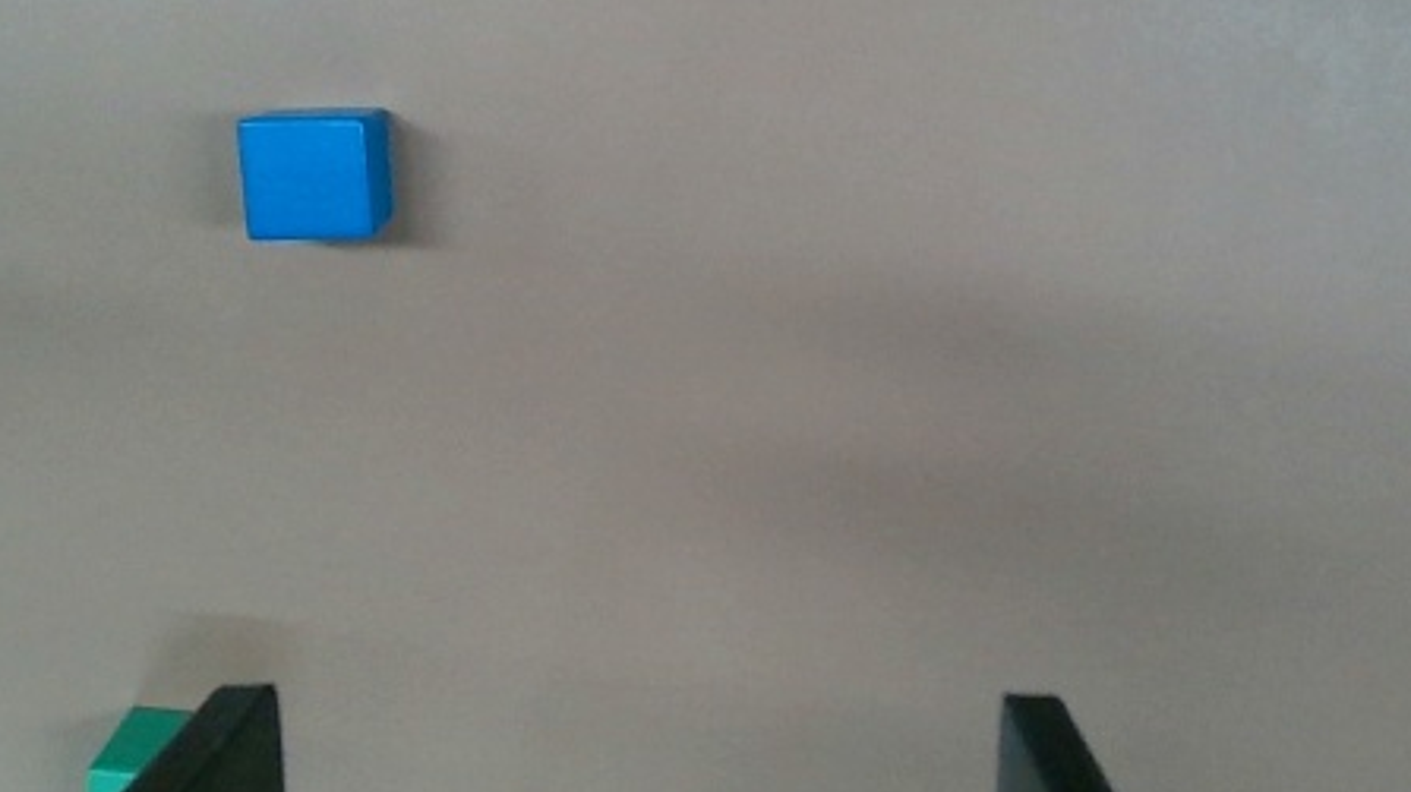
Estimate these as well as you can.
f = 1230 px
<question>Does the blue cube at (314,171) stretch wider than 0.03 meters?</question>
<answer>Yes.</answer>
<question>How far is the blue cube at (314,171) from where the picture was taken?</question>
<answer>About 48.4 centimeters.</answer>
